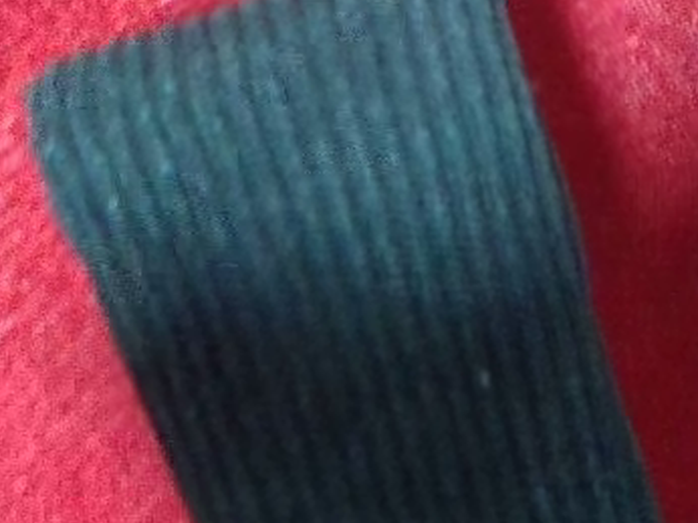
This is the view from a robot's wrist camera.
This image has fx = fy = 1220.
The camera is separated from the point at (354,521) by 14.2 centimetres.
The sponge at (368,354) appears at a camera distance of 13.6 centimetres.
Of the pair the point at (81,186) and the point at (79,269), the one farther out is the point at (79,269).
